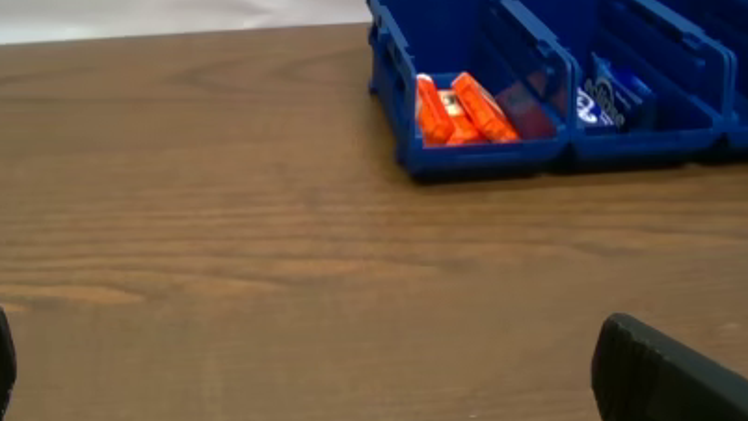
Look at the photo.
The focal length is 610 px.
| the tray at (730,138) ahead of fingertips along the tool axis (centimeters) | 28 |
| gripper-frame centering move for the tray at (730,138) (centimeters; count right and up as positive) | +26, -10 |
